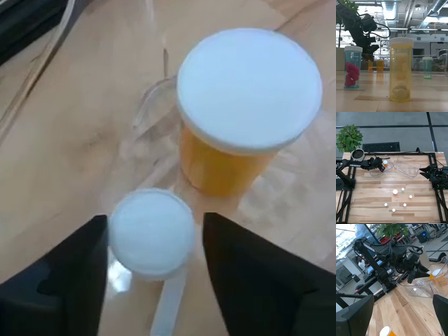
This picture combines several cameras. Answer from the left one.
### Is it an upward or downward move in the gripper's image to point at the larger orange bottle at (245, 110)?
up

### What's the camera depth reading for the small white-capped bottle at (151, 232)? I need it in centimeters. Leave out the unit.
10.6

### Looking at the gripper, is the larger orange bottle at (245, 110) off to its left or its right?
right

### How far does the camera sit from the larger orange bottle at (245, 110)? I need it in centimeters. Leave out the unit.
11.0

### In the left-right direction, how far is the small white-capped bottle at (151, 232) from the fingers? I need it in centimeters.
0.1 left

